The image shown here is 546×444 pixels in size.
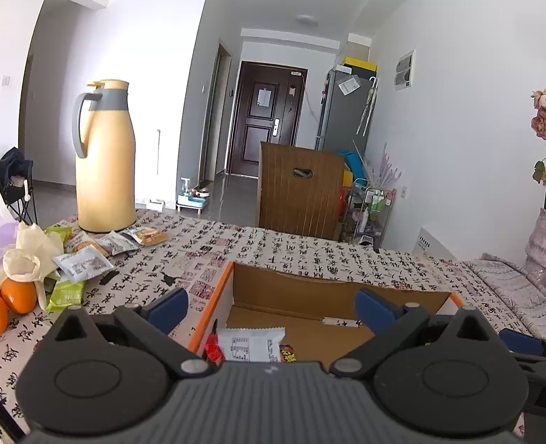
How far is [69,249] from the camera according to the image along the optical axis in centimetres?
33.8

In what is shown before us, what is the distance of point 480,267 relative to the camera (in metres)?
0.572

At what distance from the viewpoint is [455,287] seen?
0.474m

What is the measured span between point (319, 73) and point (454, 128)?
3.596 m

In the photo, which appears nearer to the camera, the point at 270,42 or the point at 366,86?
the point at 366,86

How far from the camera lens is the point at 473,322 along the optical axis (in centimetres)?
7.0

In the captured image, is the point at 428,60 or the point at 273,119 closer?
the point at 428,60

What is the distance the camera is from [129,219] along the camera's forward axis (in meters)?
0.513

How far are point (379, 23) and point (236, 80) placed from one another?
8.607ft

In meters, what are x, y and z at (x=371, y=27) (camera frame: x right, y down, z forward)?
(1.265, -2.498, 2.524)

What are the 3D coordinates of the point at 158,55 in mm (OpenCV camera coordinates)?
(-1190, -1740, 2157)

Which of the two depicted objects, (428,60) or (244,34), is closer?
(428,60)

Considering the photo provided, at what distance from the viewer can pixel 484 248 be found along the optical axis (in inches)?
34.41

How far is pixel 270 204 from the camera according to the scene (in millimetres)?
1113

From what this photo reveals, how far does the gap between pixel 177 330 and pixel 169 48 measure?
9.308ft

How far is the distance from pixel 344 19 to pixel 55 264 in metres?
3.933

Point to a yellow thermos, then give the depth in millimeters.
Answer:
(105, 160), 427 millimeters

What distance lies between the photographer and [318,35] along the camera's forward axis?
3.499 m
